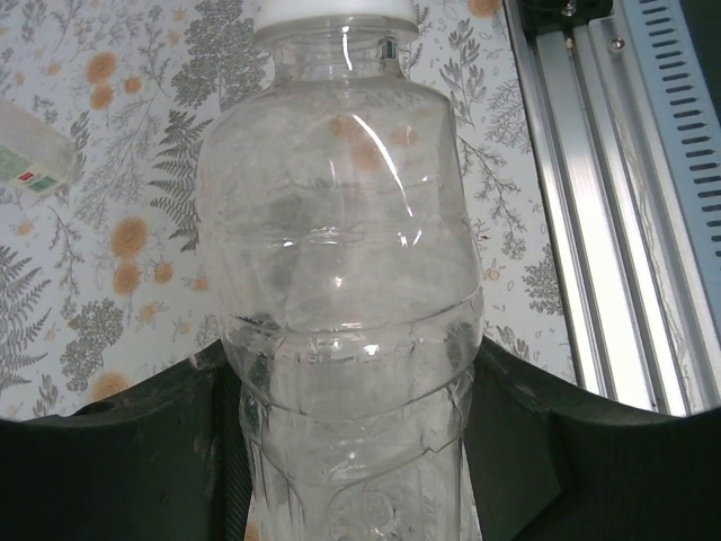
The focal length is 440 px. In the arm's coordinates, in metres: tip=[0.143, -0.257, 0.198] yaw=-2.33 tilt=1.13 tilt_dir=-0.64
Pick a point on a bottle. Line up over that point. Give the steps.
Bottle: pixel (339, 247)
Going straight down, the gripper lands at: (360, 327)
Gap right in the picture ≈ 0.016 m, after correcting for the viewing angle (in raw pixels, the point is left of the landing spot)
Gap up in the picture ≈ 0.004 m
Picture right, in the arm's axes = (cos(yaw), sin(yaw)) = (cos(-2.33), sin(-2.33)) = (-0.688, -0.725)
Picture up, in the arm's axes = (-sin(yaw), cos(yaw)) = (0.725, -0.688)
Move = gap right · picture right + gap up · picture up = 0.016 · (-0.688, -0.725) + 0.004 · (0.725, -0.688) = (-0.008, -0.014) m
Target = tip + move = (0.143, -0.257) + (-0.008, -0.014) = (0.135, -0.271) m
Length of the move = √((-0.008)² + (-0.014)²) = 0.016 m
Lined up to begin with (within 0.02 m)? 0.016 < 0.02, so yes
